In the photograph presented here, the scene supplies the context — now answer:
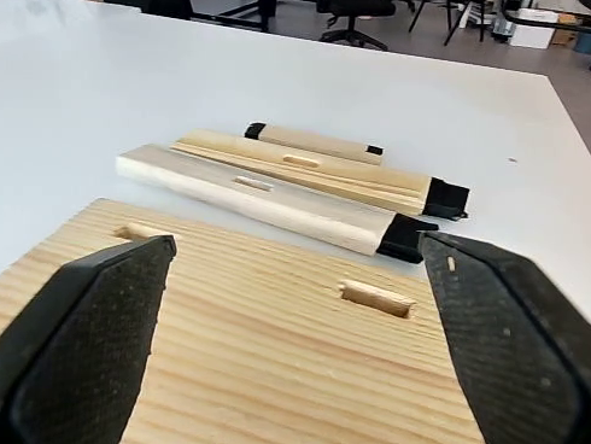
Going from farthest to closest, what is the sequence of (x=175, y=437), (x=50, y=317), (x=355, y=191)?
1. (x=355, y=191)
2. (x=175, y=437)
3. (x=50, y=317)

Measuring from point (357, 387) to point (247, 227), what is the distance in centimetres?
14.4

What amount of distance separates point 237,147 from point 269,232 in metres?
0.10

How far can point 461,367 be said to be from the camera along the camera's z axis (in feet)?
0.26

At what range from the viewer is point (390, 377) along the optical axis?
0.16m

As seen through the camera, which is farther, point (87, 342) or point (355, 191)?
point (355, 191)

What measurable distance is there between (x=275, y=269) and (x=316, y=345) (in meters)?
0.05

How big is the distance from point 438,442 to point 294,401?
0.06 m

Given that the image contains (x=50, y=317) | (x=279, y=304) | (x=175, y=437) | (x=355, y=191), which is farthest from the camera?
(x=355, y=191)

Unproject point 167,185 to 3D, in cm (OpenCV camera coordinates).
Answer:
(-10.0, -2.9, 28.1)

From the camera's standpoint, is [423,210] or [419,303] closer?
[419,303]

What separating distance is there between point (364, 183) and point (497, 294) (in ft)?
0.76

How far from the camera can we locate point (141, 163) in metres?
0.29

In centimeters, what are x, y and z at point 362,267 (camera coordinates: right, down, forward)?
(3.9, 2.6, 21.4)

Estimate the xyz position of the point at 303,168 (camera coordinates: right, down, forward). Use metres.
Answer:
(0.006, -0.044, 0.301)

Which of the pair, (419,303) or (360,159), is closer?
(419,303)

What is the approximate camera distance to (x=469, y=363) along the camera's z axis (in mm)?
75

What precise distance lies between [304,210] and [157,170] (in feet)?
0.40

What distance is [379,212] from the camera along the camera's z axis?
264 millimetres

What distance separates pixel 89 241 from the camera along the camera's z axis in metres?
0.21

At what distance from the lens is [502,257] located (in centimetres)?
7.1

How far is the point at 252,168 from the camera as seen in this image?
29.8 cm

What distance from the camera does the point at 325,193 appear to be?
0.28 m
